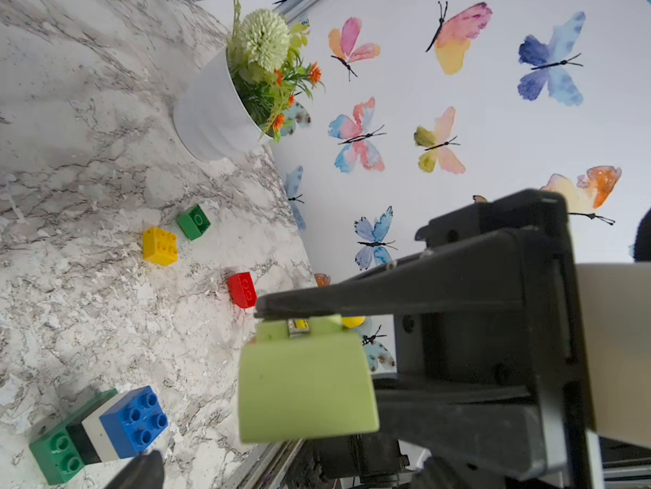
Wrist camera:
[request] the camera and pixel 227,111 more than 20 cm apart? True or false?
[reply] True.
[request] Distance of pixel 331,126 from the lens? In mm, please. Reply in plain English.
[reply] From the lens, pixel 331,126 is about 823 mm away.
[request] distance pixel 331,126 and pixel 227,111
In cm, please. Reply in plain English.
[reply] Between pixel 331,126 and pixel 227,111, the distance is 39.6 cm.
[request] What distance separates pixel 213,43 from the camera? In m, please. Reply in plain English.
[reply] Seen from the camera, pixel 213,43 lies at a depth of 0.715 m.
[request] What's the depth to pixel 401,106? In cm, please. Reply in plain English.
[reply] Looking through the camera, pixel 401,106 is about 77.6 cm away.
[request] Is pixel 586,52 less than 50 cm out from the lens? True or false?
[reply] False.
